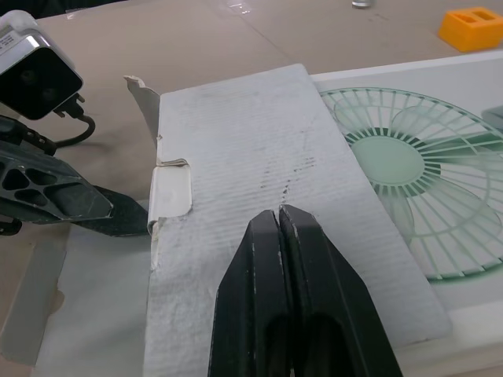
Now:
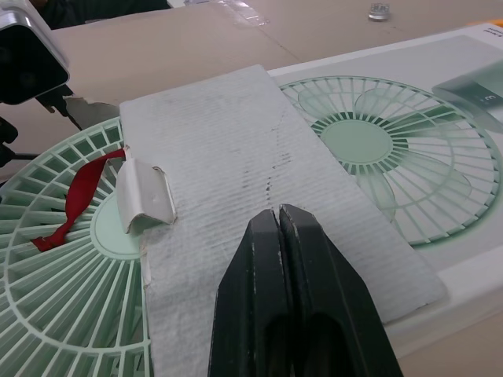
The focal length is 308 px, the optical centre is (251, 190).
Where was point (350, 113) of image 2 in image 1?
moved
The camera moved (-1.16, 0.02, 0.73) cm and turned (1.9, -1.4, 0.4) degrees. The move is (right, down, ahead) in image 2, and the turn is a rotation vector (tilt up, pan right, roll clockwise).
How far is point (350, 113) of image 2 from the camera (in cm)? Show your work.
Same point in image 1: it moved, so can't triangulate
Estimated depth ~ 14.2 cm
